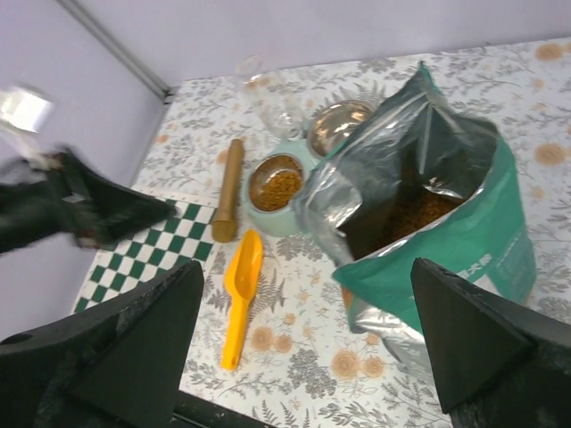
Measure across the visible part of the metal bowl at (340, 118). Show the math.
Physical size ≈ 12.3 cm
Edge pixels: (308, 148), (358, 101)
Size in the image = √((358 - 308)² + (148 - 101)²) = 69 px
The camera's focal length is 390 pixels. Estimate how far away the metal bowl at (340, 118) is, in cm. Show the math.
Depth = focal length × physical size / size in the image = 390 × 12.3 / 69 = 69.5 cm
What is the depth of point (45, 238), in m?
0.348
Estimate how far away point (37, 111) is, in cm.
35.4
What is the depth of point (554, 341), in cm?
7.0
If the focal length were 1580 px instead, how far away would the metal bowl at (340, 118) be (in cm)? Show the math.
Depth = focal length × physical size / size in the image = 1580 × 12.3 / 69 = 281.7 cm
